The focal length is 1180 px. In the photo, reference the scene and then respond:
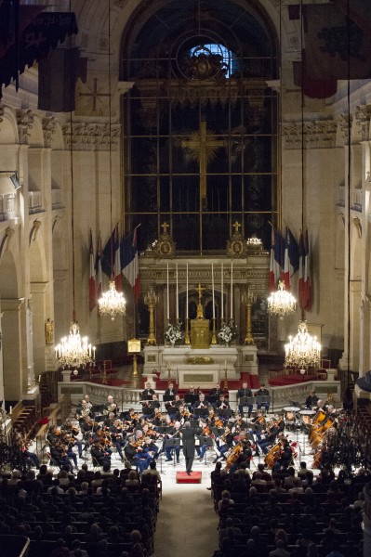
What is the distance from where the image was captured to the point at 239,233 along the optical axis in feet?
138

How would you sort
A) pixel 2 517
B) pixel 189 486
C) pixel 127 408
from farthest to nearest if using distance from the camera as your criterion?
pixel 127 408
pixel 189 486
pixel 2 517

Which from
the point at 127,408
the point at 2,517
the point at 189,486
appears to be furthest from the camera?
the point at 127,408

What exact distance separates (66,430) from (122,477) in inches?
174

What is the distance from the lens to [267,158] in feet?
142

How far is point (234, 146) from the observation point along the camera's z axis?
142 ft

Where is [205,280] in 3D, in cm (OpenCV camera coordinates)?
(73, 8, 4209)

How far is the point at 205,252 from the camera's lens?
4294 centimetres

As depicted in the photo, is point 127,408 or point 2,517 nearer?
point 2,517

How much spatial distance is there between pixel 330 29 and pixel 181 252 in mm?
16121

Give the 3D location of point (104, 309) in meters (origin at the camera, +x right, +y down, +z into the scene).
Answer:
(-2.50, 0.96, 36.62)

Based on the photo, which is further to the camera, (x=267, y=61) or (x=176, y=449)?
(x=267, y=61)

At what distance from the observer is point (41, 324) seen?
38.1 metres

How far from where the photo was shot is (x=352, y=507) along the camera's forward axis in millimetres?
21953

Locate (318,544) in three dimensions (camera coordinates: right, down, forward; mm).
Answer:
(2305, 4618, 20531)

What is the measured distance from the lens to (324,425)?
3117cm

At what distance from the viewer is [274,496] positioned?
77.9 ft

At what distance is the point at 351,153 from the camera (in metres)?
37.8

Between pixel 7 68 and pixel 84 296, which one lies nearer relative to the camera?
pixel 7 68

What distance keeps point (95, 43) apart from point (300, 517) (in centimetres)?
2424

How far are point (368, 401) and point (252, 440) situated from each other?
4704mm

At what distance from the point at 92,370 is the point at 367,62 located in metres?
16.4

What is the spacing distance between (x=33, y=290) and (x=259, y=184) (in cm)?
1007
